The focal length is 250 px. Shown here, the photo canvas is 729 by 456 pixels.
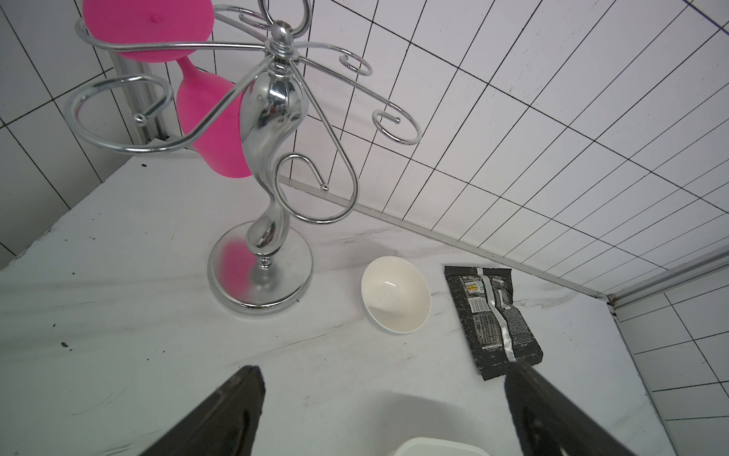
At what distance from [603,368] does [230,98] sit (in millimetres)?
808

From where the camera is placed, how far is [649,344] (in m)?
0.657

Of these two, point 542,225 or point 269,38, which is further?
point 542,225

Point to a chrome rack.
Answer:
(272, 157)

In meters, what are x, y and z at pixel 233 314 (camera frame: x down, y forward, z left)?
(0.111, 0.357, 0.202)

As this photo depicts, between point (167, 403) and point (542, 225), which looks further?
point (542, 225)

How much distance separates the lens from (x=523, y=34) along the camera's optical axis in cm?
34.3

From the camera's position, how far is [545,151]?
45.8 cm

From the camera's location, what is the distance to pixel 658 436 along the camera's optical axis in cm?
52.0

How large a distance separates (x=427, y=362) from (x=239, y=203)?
16.31 inches

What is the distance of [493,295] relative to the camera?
538 millimetres

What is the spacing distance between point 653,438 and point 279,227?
0.814 m

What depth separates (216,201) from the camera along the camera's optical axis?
44.2 centimetres

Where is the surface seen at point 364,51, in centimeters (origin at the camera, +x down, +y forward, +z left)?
(-24.4, 37.3, 1.9)

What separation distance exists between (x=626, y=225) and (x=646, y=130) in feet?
0.754

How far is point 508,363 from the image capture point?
468 millimetres

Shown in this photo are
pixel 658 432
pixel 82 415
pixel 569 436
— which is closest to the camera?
pixel 569 436

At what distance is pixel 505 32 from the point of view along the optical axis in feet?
1.126
